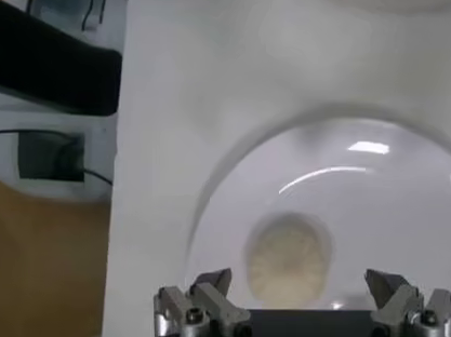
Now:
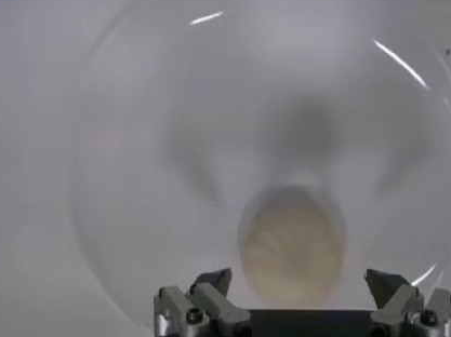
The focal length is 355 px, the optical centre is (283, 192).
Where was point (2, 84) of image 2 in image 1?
[138, 210]
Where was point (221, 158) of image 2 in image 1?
[302, 267]
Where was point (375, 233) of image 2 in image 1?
hidden
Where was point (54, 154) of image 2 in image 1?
[174, 264]
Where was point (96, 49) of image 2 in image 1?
[207, 182]
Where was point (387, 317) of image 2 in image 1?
on the gripper
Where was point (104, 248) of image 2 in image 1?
out of view
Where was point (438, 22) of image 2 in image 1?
out of view
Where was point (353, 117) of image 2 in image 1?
[409, 234]
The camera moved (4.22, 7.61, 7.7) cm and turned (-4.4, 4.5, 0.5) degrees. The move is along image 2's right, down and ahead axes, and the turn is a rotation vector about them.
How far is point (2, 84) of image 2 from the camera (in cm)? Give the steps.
Match in image 1: (138, 210)
Lens distortion: small
With the camera's turn undone = (138, 210) rotated by (4.4, -4.5, -0.5) degrees = (105, 184)
Shift in x = 105 - 2 = 103 px
Pixels from centre = 105 - 283 = -178 px
Depth = (focal length * move right - pixels from centre * move ahead) / shift = (355 * 4.22 - (-178) * 7.7) / 103 = (1498.1 - (-1370.6)) / 103 = 2868.7 / 103 = 27.9 cm
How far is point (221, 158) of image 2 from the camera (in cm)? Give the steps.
Match in image 1: (302, 267)
Lens distortion: small
With the camera's turn undone = (302, 267) rotated by (4.4, -4.5, -0.5) degrees = (275, 239)
Shift in y = 239 - 158 = 81 px
Pixels from centre = 239 - 192 = 47 px
Depth = (focal length * move down - pixels from centre * move ahead) / shift = (355 * 7.61 - 47 * 7.7) / 81 = (2701.55 - 361.9) / 81 = 2339.65 / 81 = 28.9 cm
